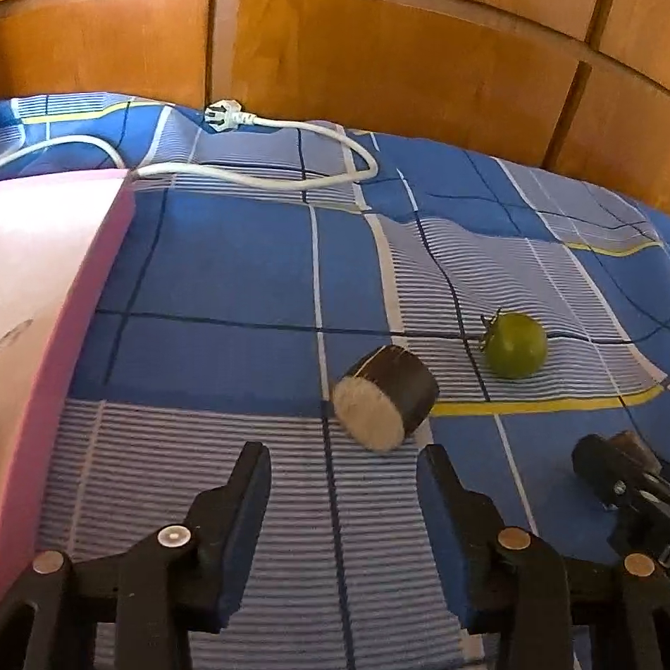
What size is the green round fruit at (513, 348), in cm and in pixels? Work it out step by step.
True size ~ 3.4 cm
Opposite edges: (512, 380), (516, 310)
Apparent size = sqrt((516 - 512)**2 + (380 - 310)**2) = 70 px
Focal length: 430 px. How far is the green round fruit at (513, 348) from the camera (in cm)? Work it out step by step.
Distance from the camera = focal length * true size / apparent size = 430 * 3.4 / 70 = 20.9 cm
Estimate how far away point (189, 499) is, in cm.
13.7
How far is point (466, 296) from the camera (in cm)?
24.3
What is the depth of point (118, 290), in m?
0.200
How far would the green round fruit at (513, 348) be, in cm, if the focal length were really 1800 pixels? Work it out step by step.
Distance from the camera = focal length * true size / apparent size = 1800 * 3.4 / 70 = 87.4 cm
